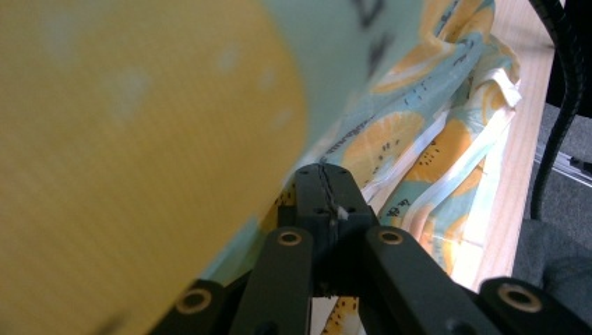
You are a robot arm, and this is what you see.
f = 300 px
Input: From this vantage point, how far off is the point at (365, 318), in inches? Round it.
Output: 3 in.
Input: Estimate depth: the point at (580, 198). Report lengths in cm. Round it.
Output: Close to 101 cm.
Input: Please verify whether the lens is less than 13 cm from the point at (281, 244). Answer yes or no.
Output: Yes
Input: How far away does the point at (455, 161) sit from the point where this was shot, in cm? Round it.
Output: Maybe 13 cm.
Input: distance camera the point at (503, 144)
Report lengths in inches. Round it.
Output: Depth: 5 in.
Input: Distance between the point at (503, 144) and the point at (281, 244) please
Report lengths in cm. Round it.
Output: That's roughly 12 cm.
